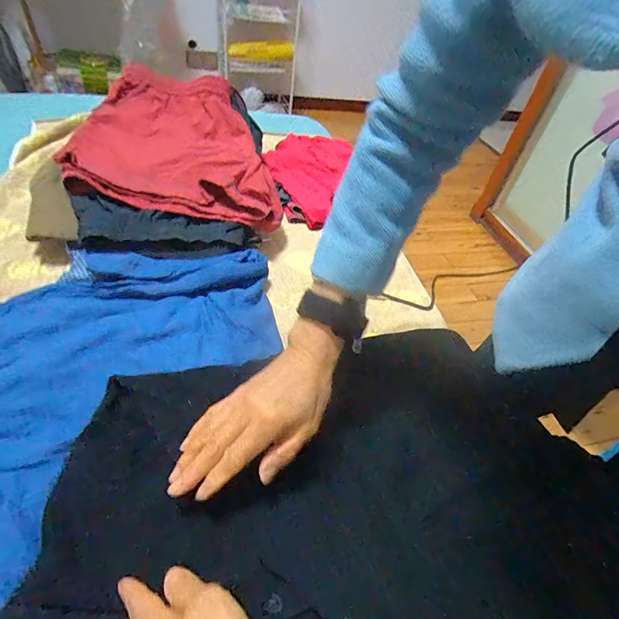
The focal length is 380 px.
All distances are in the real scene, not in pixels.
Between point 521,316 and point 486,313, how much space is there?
95.0 centimetres

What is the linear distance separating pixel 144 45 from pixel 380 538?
6.298ft

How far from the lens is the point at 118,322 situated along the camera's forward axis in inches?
17.47

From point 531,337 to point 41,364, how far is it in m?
0.549

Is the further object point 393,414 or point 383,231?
point 393,414

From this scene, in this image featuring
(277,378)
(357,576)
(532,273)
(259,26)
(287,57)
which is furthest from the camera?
(287,57)

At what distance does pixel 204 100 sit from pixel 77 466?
64.3cm

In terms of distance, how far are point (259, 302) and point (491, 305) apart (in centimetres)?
112.3

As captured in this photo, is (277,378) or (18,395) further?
(18,395)

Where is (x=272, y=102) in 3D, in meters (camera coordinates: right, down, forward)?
(-0.213, -1.185, 2.193)

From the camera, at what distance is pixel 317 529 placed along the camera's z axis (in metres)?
0.444

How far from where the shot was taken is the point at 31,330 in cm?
41.8

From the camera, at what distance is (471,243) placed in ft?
5.423

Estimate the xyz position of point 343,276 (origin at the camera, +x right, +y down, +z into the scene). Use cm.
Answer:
(2.9, -2.9, 32.6)

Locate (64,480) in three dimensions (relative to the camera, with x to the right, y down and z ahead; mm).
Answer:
(-209, 146, 325)

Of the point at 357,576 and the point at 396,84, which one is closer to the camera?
the point at 396,84

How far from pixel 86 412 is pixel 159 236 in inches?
9.18

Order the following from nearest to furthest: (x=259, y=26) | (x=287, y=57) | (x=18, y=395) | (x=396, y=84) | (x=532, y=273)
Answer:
(x=396, y=84) < (x=18, y=395) < (x=532, y=273) < (x=259, y=26) < (x=287, y=57)

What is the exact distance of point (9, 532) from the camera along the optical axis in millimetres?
298

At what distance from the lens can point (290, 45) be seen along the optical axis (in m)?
2.068

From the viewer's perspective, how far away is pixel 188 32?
2067 mm

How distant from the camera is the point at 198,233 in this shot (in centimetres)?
51.5

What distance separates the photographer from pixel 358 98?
259.4 centimetres
